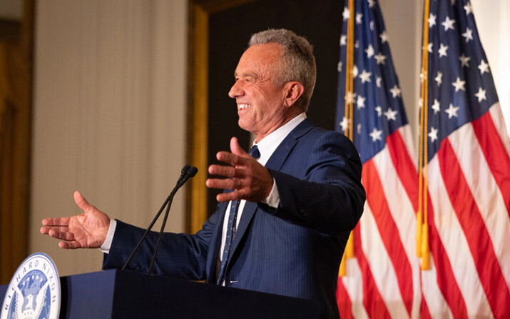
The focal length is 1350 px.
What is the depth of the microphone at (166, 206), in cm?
422.7
